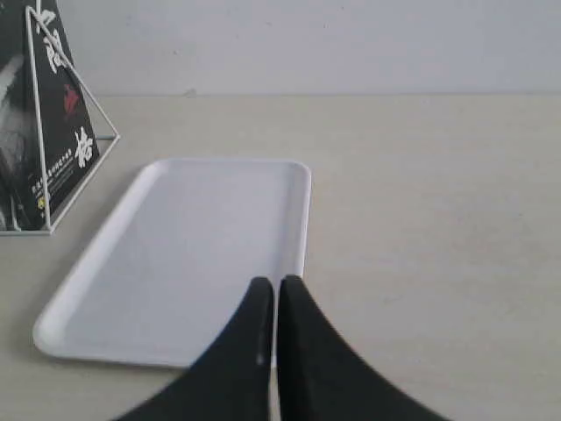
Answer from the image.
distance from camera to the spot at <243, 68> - 25.7 inches
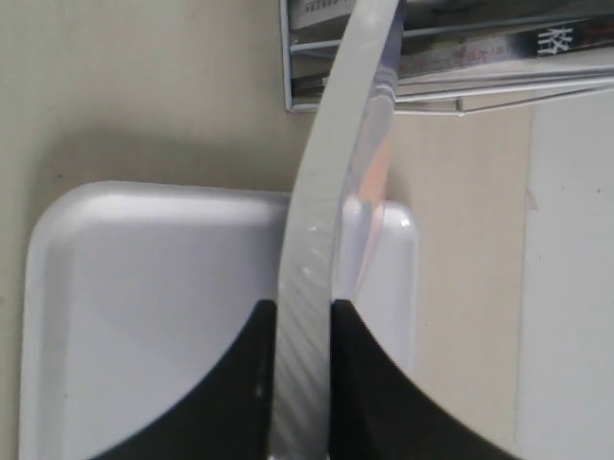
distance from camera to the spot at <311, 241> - 3.8 inches
